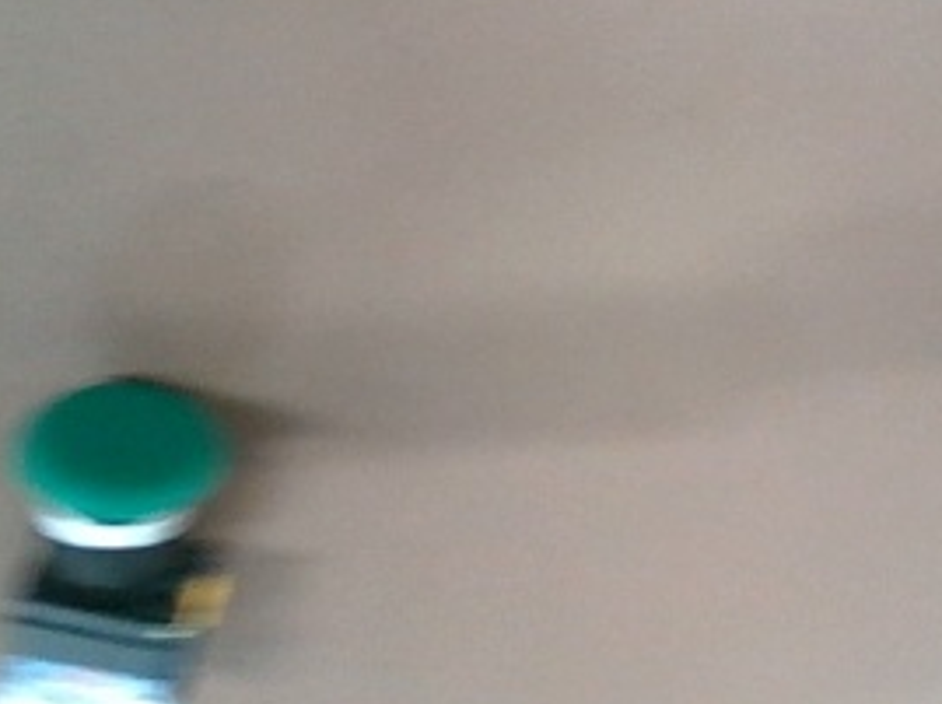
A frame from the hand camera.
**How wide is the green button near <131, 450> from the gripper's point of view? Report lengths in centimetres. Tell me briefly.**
For the green button near <131, 450>, the width is 4.1 cm.

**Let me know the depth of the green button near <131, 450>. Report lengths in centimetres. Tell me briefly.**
Looking through the camera, the green button near <131, 450> is about 27.0 cm away.

